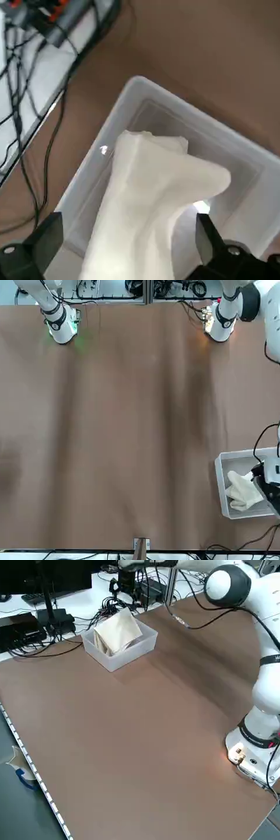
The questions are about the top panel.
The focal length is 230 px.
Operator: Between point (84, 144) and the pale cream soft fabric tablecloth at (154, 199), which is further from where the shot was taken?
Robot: Point (84, 144) is the farther one.
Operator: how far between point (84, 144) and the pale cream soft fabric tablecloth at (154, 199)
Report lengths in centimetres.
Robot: They're about 22.0 centimeters apart.
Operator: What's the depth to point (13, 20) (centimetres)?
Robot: Somewhere near 38.0 centimeters.
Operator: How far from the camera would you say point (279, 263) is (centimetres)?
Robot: Looks like 8.6 centimeters.
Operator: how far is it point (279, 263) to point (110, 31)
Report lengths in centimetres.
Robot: Best guess: 39.3 centimeters.
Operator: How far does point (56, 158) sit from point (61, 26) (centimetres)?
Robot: Somewhere around 22.4 centimeters.
